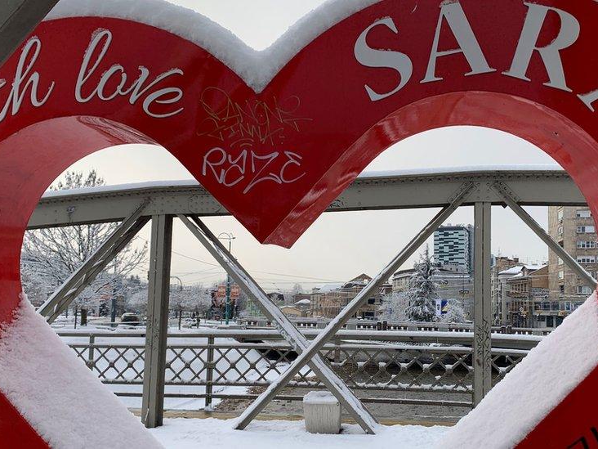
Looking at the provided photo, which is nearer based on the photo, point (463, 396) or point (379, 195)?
point (379, 195)

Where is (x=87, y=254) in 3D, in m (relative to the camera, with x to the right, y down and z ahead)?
(-8.26, 1.18, 23.42)

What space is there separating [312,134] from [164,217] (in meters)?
4.22

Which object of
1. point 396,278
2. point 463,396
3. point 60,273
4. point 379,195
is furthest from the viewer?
point 396,278

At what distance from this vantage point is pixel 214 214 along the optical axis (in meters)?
6.43

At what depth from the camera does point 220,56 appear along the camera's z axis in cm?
256

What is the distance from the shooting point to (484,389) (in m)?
5.47

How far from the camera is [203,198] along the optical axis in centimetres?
634

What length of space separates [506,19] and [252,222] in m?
1.31

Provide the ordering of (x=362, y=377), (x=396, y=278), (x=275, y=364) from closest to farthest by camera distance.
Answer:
(x=275, y=364)
(x=362, y=377)
(x=396, y=278)

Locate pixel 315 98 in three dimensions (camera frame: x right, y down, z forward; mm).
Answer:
(71, -531, 2495)

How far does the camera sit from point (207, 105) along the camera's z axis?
2.59 metres

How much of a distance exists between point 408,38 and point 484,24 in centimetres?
30

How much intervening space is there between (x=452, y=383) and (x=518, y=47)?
50.1 feet

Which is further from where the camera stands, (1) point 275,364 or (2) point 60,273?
(2) point 60,273

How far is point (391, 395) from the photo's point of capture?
14.3 m

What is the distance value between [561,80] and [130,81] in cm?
182

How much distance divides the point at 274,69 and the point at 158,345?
447 cm

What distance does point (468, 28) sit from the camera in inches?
90.6

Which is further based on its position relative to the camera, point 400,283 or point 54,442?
point 400,283

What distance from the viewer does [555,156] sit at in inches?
106

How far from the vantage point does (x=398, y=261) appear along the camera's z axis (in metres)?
5.63

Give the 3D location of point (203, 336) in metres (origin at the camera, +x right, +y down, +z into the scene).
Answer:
(-1.33, 1.57, 8.33)
